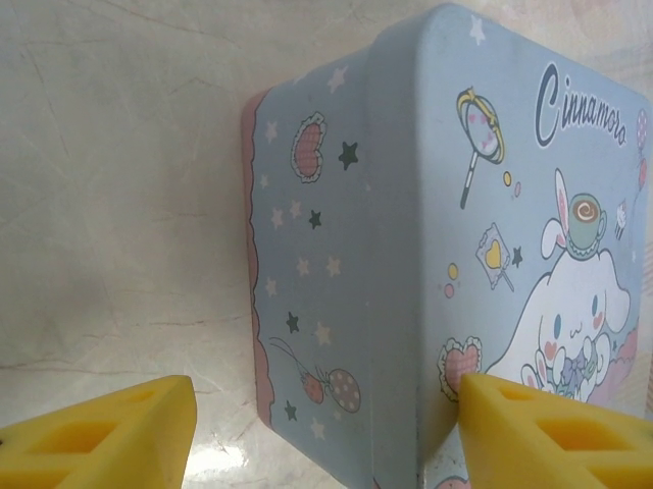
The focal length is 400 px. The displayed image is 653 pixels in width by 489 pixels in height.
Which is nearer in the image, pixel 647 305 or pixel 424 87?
pixel 424 87

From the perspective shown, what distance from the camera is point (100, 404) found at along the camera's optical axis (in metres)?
0.07

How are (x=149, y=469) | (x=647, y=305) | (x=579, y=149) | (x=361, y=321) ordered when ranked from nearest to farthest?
(x=149, y=469) → (x=361, y=321) → (x=579, y=149) → (x=647, y=305)

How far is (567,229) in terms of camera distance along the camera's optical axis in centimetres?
12.3

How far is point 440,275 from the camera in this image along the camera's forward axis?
0.268 feet

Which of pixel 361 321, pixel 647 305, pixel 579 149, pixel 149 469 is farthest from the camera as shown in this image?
pixel 647 305

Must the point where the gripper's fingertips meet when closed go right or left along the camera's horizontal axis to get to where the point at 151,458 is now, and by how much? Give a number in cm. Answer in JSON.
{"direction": "left", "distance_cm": 3.1}

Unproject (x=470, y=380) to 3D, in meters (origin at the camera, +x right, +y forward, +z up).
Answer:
(0.032, 0.085, -0.029)

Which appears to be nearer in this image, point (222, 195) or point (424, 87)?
point (424, 87)

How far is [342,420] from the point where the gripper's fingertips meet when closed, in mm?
15

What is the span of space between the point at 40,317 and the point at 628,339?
0.23 metres

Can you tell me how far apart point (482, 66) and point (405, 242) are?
0.04 metres

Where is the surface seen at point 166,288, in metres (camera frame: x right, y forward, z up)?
(-0.047, 0.122, -0.013)

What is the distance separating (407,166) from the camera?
0.257 ft

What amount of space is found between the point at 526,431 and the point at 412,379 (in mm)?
23

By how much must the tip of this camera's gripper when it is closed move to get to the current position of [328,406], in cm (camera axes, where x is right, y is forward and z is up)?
(0.1, 1.5, -0.8)

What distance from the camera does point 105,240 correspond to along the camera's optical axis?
11.0 cm

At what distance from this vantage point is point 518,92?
3.76 inches

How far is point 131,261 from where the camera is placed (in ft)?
0.38

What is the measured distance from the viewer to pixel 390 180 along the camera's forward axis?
0.270ft

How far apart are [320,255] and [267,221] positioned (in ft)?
0.09

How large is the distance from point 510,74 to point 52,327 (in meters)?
0.13

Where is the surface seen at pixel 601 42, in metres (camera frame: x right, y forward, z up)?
(0.244, 0.345, 0.177)

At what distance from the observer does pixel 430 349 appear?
3.20 inches

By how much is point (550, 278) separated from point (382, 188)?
0.224 ft

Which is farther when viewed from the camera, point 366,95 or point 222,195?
point 222,195

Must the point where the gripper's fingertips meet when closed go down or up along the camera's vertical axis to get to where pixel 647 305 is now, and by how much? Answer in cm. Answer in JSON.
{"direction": "down", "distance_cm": 4.1}
